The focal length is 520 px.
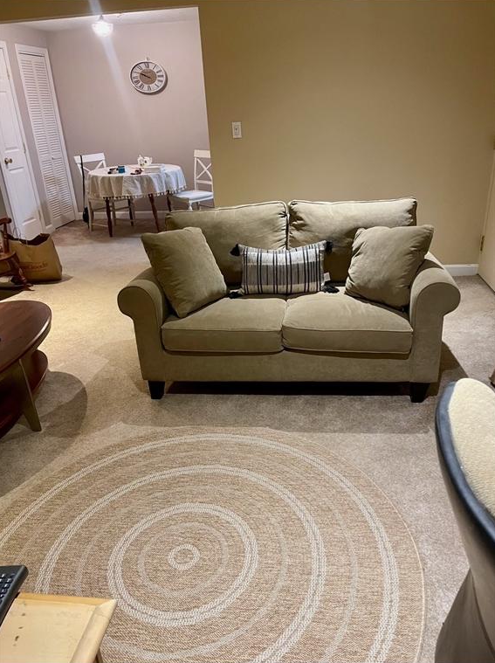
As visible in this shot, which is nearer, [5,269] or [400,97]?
[400,97]

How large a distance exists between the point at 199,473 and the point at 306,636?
834 mm

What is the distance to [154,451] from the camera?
2.27m

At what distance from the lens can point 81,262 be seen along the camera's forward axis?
5184 mm

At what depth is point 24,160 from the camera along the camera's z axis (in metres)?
5.76

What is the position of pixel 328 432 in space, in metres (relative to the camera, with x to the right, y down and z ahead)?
(0.37, 0.46, 2.34)

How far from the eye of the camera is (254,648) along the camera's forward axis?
1.32m

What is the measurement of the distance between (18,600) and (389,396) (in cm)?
192

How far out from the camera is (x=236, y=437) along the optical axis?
2338mm

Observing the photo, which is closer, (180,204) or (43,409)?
(43,409)

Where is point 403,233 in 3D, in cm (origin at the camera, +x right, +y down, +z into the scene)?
(77, -48, 255)

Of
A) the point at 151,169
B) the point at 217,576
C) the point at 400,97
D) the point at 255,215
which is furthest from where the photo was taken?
the point at 151,169

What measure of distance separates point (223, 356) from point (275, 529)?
0.94m

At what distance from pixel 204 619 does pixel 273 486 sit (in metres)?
0.61

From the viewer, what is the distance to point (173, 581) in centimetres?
165

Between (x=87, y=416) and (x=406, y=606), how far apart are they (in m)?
1.70

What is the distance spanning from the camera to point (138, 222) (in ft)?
22.2

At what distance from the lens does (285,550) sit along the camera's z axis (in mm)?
1735

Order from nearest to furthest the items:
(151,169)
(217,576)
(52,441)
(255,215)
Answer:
(217,576)
(52,441)
(255,215)
(151,169)

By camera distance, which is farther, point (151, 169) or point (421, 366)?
point (151, 169)

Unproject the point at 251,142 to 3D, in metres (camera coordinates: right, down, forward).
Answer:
(0.03, -1.41, 3.86)

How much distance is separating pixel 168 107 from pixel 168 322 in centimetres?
480

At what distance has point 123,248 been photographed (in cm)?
561
